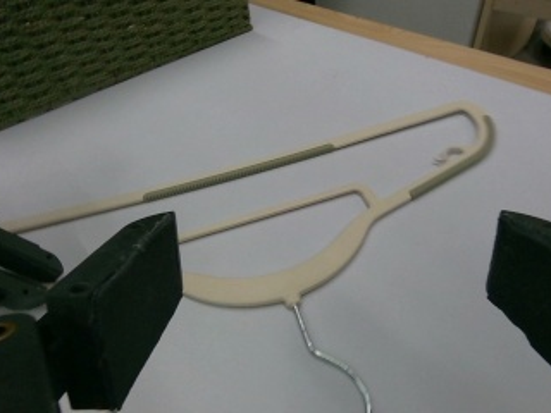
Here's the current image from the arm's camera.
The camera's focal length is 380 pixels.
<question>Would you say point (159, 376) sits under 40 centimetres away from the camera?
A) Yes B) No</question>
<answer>A)</answer>
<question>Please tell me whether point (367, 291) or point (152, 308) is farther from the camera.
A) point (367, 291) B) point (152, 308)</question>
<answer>A)</answer>
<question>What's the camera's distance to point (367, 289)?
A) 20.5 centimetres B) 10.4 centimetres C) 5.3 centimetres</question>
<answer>A)</answer>
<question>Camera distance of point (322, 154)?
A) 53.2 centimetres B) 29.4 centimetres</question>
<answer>B)</answer>
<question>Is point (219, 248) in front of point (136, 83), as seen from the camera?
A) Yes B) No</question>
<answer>A)</answer>
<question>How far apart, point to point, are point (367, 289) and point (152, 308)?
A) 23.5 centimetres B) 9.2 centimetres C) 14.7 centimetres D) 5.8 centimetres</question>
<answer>C)</answer>
